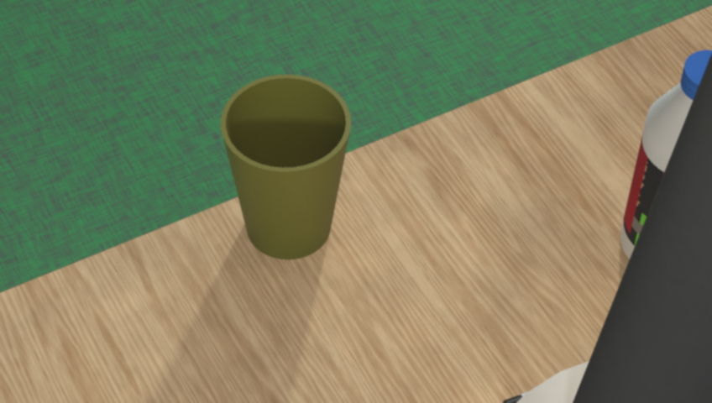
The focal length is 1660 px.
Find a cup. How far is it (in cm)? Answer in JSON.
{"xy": [286, 138], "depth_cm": 102.3}
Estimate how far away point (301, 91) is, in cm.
99.5
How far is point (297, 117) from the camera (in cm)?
101.0
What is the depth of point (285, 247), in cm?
101.4
